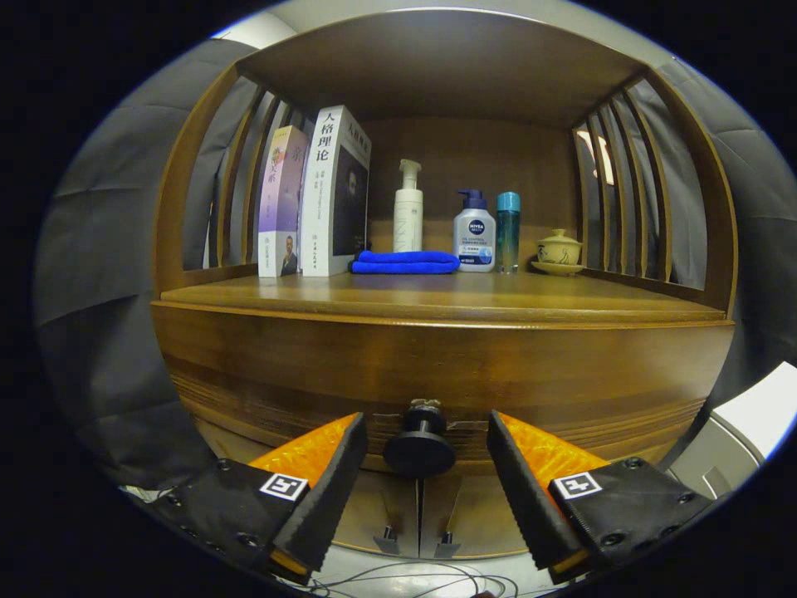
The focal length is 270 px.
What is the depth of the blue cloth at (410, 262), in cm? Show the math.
Actual span ≈ 13.3 cm
Edge pixels: (351, 262), (459, 262)
Span in the image = 459 − 351 = 108 px
Distance = focal length × actual span / span in the image = 270 × 13.3 / 108 = 33.2 cm
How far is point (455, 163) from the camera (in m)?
0.432
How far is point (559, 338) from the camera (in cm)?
14.0
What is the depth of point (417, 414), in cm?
14.2
